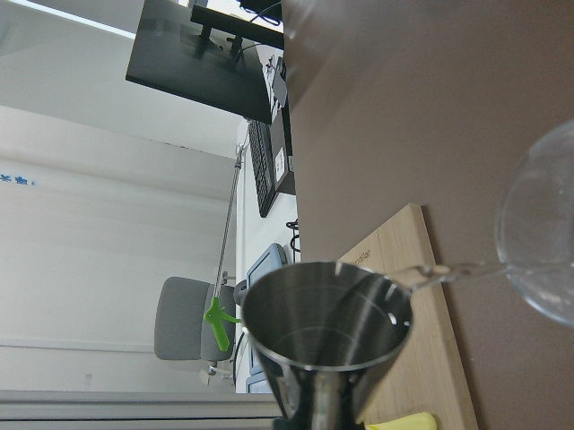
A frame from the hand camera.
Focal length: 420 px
Question: Give an estimate of the distance between the surface at x=343, y=150 and the surface at x=453, y=209. [centimetres] Roughly is fine. Use a full sentence.
Answer: In the real scene, the surface at x=343, y=150 and the surface at x=453, y=209 are separated by 27 centimeters, point to point.

Question: Give an estimate of the distance between the surface at x=169, y=144 and the surface at x=249, y=296. [centimetres] Roughly is fine. Use a full sentence.
Answer: In the real scene, the surface at x=169, y=144 and the surface at x=249, y=296 are separated by 230 centimeters, point to point.

Question: Give an estimate of the distance between the surface at x=461, y=46 and the surface at x=266, y=356. [centimetres] Roughly is fine. Use a full sentence.
Answer: In the real scene, the surface at x=461, y=46 and the surface at x=266, y=356 are separated by 45 centimeters, point to point.

